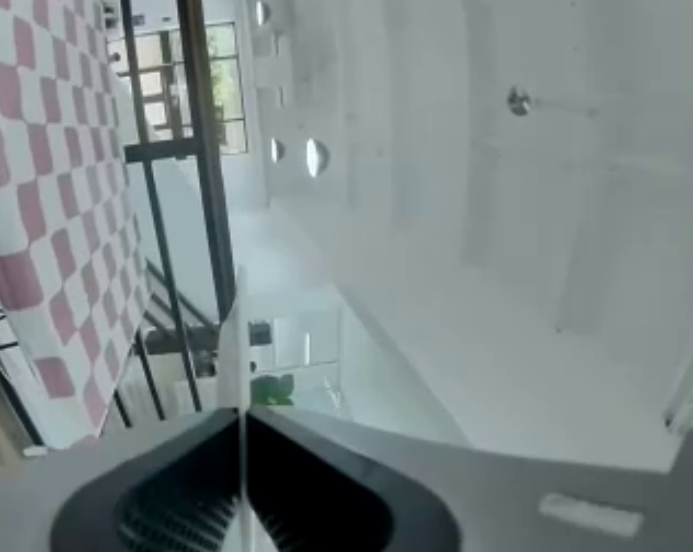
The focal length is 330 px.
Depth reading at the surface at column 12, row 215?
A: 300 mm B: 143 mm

A

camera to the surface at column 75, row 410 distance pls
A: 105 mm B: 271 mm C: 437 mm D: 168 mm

C

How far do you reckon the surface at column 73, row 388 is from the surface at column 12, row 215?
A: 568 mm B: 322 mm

B

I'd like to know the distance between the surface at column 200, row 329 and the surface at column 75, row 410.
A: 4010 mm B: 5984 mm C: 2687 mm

C

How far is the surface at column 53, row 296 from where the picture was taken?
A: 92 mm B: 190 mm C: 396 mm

C

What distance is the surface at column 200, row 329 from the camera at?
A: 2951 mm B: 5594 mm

A

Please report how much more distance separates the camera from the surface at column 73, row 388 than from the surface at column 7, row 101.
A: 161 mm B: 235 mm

A

